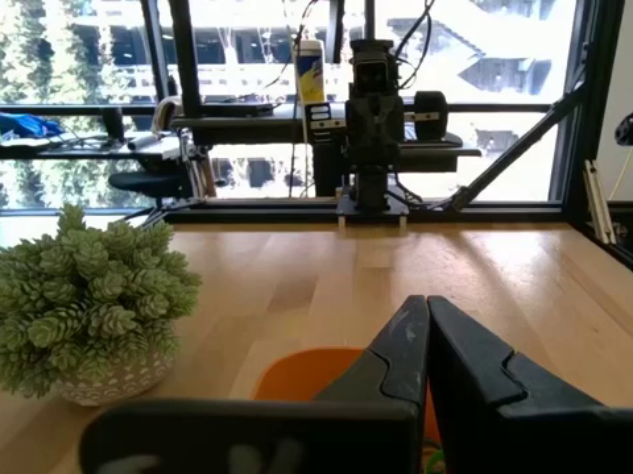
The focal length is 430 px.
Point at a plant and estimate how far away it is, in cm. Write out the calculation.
Pixel: (79, 295)
Opposite edges: (48, 235), (100, 379)
Size in pixels = √((100 − 48)² + (379 − 235)²) = 153 px
Actual size ≈ 10.6 cm
Distance = focal length × actual size / size in pixels = 430 × 10.6 / 153 = 29.8 cm
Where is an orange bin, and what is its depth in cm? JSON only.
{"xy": [300, 374], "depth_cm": 26.1}
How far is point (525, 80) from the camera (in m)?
2.382
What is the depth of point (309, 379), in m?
0.265
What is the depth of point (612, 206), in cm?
77.5
